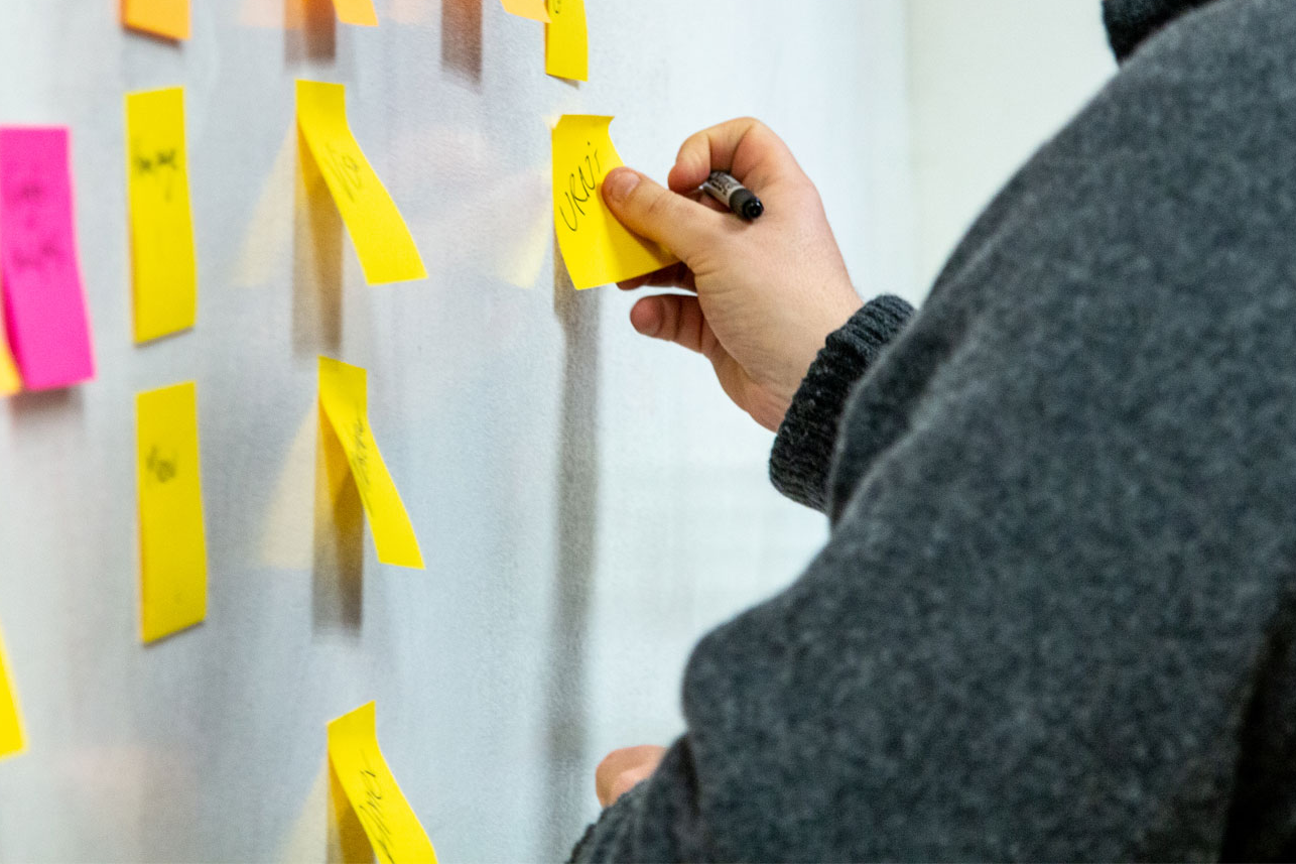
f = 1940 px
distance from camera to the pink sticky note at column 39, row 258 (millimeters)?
542
